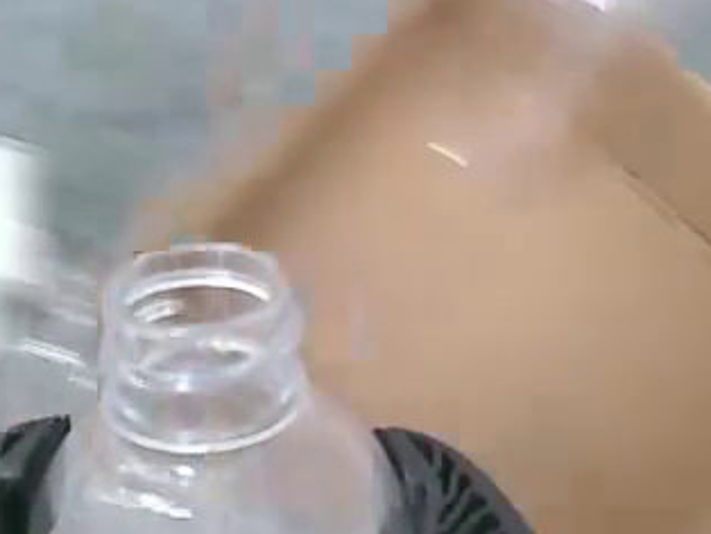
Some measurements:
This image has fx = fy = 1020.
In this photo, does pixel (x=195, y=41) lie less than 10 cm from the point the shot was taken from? no
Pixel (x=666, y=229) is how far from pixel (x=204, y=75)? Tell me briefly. Just about 15.4 cm.
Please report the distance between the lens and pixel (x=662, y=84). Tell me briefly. 30.0 cm from the camera.
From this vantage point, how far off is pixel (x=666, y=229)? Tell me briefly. The depth is 33.5 cm.
